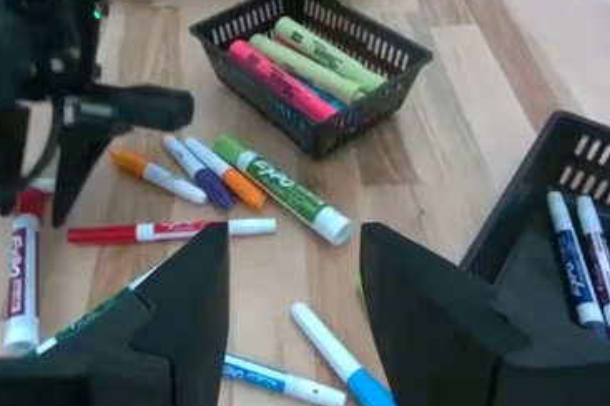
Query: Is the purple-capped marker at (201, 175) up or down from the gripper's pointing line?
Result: To aim directly at the purple-capped marker at (201, 175), the end effector must shift, in its own frame, down.
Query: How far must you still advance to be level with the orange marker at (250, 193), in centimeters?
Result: The gripper's remaining advance to be level with the orange marker at (250, 193) is 23.0 centimeters.
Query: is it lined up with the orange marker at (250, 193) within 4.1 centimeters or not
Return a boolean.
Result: false
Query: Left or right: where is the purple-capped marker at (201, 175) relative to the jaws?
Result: To bring the tool in line with the purple-capped marker at (201, 175), nudge it left.
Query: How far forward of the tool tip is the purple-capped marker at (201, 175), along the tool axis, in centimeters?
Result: The approach-axis offset between the TCP and the purple-capped marker at (201, 175) is 24.8 centimeters.
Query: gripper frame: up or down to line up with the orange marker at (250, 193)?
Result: For pointing at the orange marker at (250, 193), the required vertical shift in the tool frame is down.
